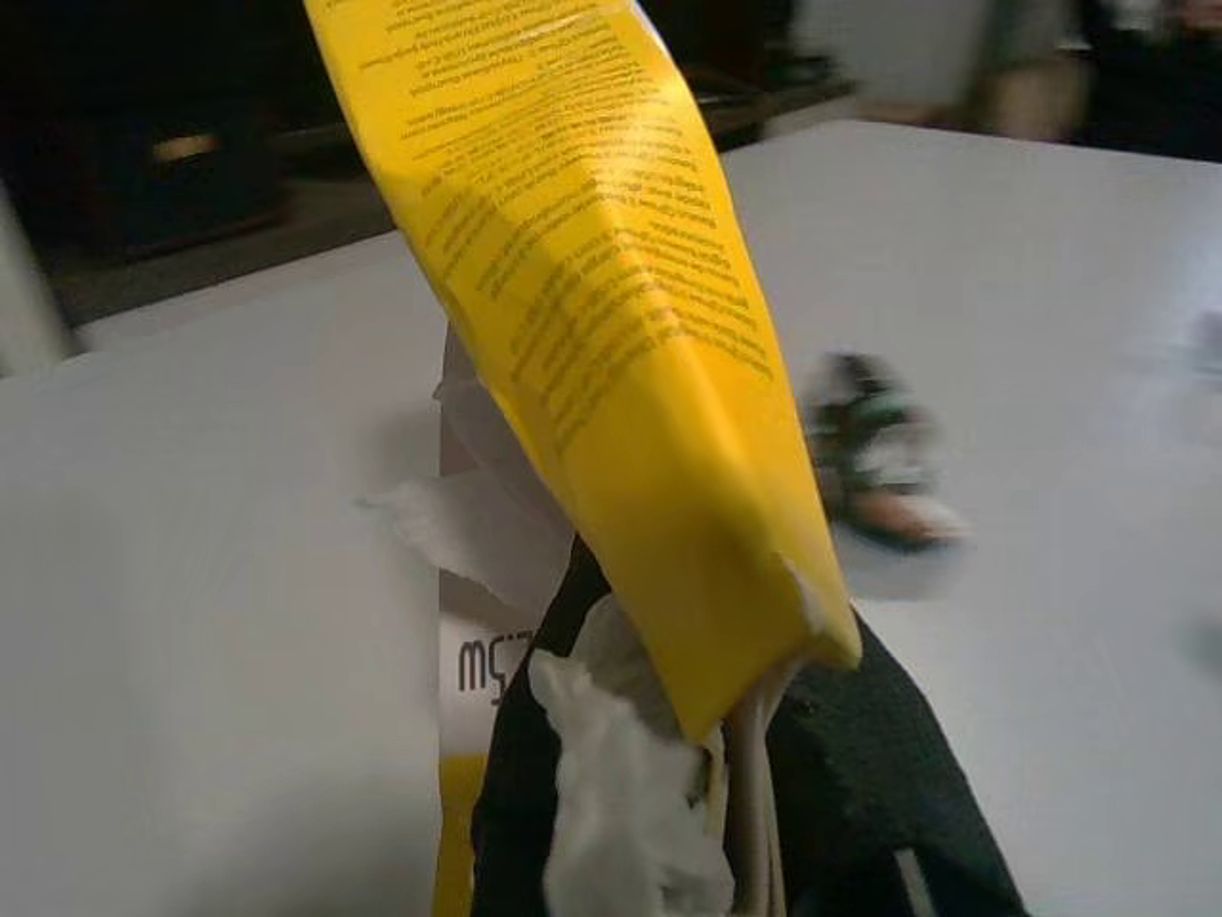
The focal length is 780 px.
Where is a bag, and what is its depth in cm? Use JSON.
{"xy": [592, 327], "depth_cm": 7.1}
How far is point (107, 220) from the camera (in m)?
0.807
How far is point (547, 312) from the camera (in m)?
0.074
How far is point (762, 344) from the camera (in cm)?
7.5
